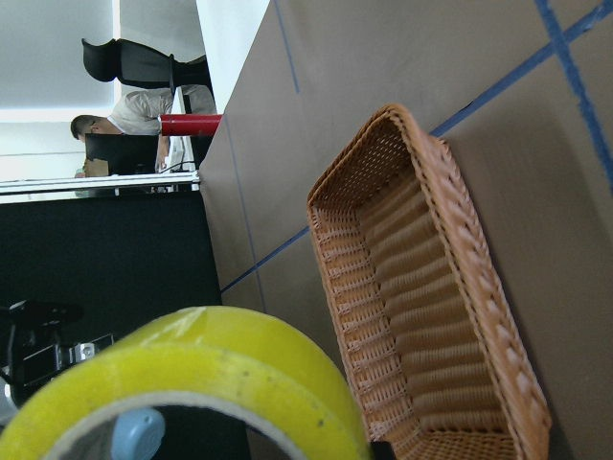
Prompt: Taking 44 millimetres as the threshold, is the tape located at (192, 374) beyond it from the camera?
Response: Yes

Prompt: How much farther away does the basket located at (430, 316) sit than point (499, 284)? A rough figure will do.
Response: Roughly 91 millimetres farther from the camera.

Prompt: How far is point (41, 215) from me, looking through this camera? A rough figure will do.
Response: 1279 millimetres, roughly.

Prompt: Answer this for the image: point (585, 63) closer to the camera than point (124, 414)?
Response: No

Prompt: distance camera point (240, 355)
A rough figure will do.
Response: Estimated at 106 millimetres.

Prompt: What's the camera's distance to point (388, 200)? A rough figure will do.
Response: The camera is 516 millimetres from point (388, 200).

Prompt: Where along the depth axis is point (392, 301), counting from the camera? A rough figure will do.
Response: 533 millimetres, roughly.

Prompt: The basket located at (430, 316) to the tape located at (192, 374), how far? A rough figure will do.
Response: It's about 407 millimetres.

